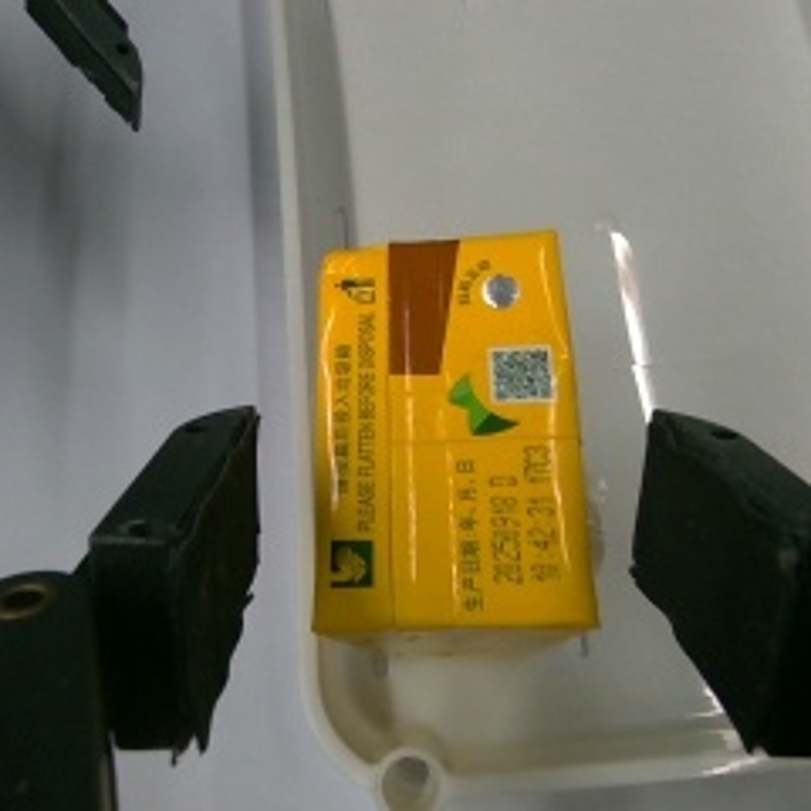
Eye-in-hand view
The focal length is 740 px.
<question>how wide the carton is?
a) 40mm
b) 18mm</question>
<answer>a</answer>
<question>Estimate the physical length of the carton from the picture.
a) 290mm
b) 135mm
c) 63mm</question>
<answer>c</answer>
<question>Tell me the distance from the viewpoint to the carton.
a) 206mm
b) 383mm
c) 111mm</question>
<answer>c</answer>
